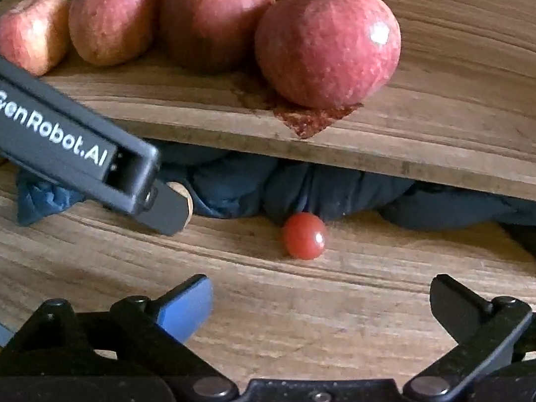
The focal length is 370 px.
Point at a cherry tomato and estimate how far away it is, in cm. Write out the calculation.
Position in the image: (305, 229)
Endpoints: (304, 212), (304, 259)
Apparent size = 259 − 212 = 47 px
Physical size ≈ 2.5 cm
Depth = focal length × physical size / apparent size = 370 × 2.5 / 47 = 19.7 cm
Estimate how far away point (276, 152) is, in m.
0.175
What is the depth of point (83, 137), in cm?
7.6
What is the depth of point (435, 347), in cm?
17.2
